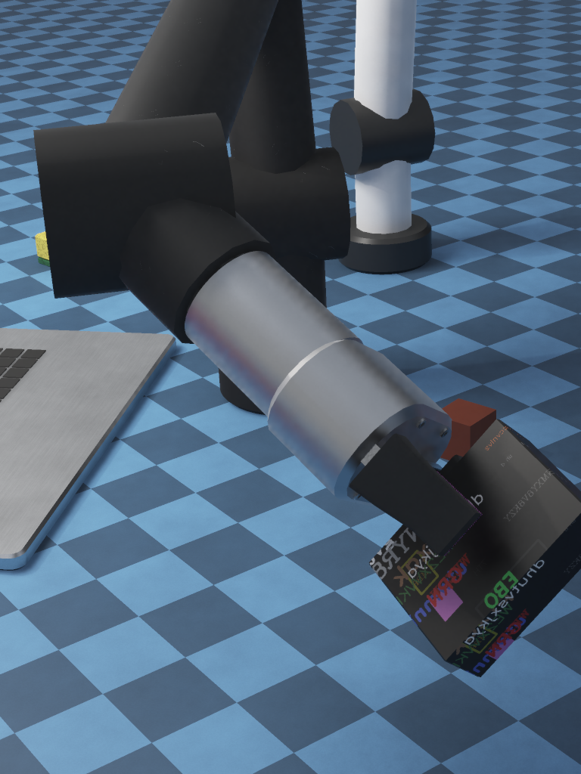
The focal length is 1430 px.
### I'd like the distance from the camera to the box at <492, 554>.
59.3cm

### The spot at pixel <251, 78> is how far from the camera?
101.2cm

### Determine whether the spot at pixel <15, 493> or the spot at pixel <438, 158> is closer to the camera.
the spot at pixel <15, 493>

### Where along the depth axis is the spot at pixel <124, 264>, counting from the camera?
67.7cm

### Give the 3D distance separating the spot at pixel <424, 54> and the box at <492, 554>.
169.8cm

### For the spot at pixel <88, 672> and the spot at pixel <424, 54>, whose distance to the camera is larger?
the spot at pixel <424, 54>

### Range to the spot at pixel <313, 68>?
213.9cm

